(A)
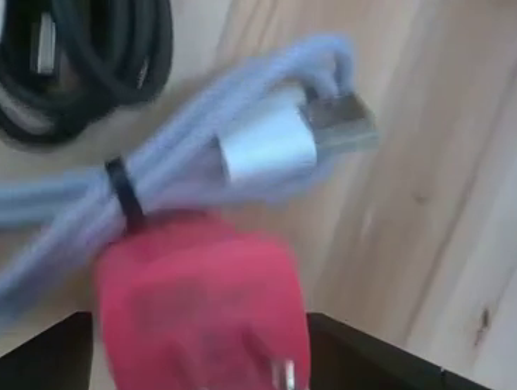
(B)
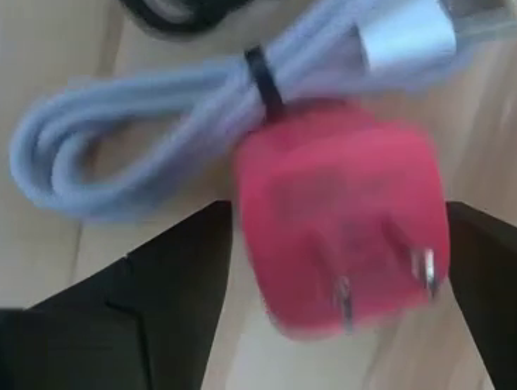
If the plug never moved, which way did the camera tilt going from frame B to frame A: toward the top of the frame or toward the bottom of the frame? Toward the top of the frame.
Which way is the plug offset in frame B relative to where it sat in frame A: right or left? Right.
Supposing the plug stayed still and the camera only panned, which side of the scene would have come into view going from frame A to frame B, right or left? Left.
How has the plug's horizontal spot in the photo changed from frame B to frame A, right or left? Left.
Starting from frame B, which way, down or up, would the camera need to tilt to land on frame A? Up.
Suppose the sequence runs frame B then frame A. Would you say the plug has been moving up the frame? No.
